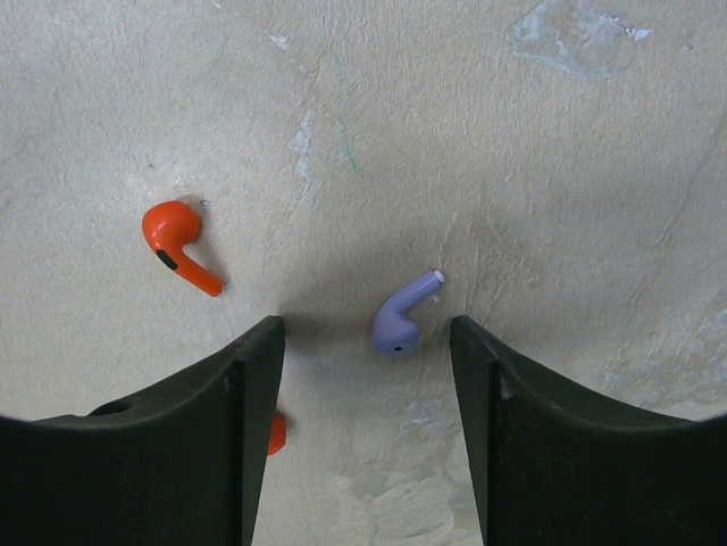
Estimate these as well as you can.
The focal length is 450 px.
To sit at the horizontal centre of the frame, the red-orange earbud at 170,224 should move right.
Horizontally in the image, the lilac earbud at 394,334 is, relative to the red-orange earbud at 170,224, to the right.
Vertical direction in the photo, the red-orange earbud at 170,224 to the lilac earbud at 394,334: down.
